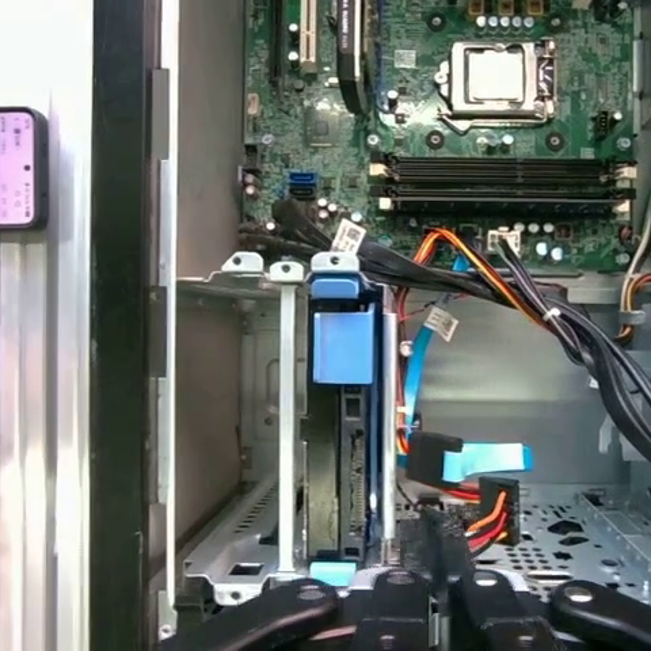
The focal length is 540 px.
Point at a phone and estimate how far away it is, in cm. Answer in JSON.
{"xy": [7, 139], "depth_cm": 34.4}
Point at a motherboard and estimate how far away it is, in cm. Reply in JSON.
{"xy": [474, 118], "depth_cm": 33.6}
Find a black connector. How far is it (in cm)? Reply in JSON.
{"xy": [491, 487], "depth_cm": 20.6}
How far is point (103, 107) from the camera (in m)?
0.181
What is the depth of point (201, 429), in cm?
27.4
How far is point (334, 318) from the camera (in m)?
0.199
